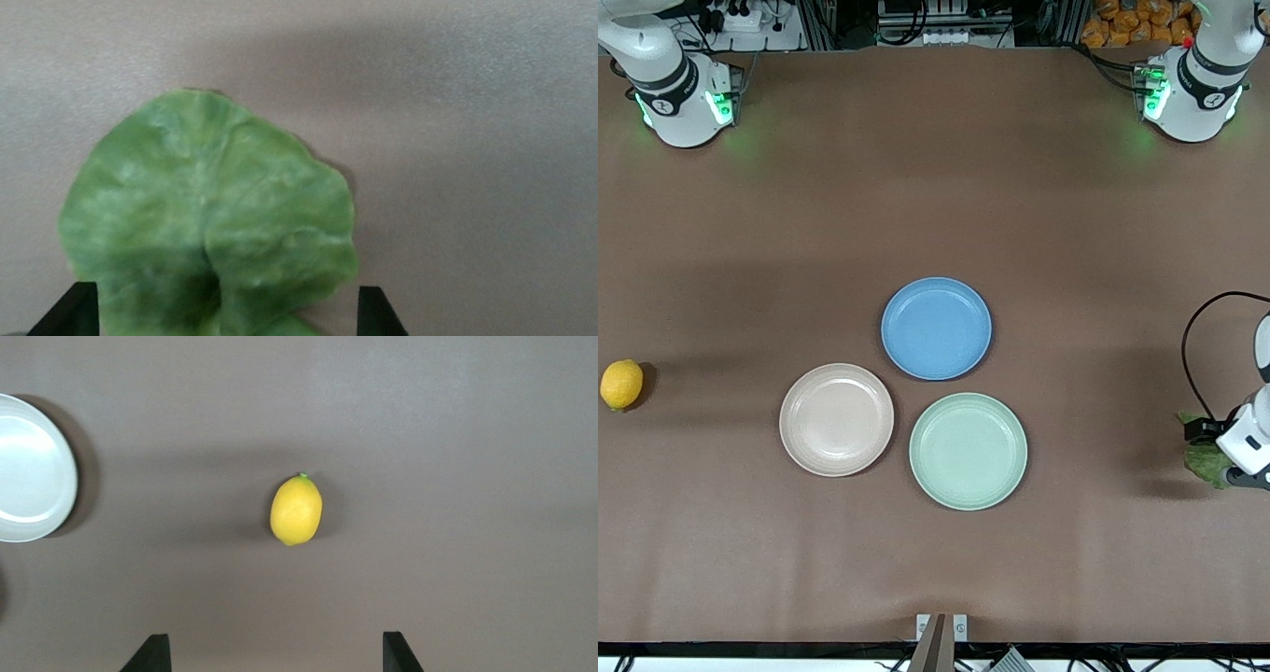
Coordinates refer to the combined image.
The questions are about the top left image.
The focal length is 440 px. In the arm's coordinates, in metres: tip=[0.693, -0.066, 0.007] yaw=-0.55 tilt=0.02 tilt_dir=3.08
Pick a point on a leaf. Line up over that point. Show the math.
Leaf: pixel (213, 239)
Going straight down, the gripper lands at: (228, 307)
Offset right in the image: about -0.005 m
Offset up in the image: about 0.027 m
Image right, in the arm's axes = (cos(yaw), sin(yaw)) = (cos(-0.55), sin(-0.55)) = (0.853, -0.523)
Image up, in the arm's axes = (-sin(yaw), cos(yaw)) = (0.523, 0.853)
Move = offset right * image right + offset up * image up = -0.005 * (0.853, -0.523) + 0.027 * (0.523, 0.853) = (0.010, 0.026) m
Goal = tip + move = (0.693, -0.066) + (0.010, 0.026) = (0.703, -0.040) m
Length of the move = sqrt(0.010^2 + 0.026^2) = 0.028 m
Already lined up (within 0.02 m)? 0.028 >= 0.02, so no
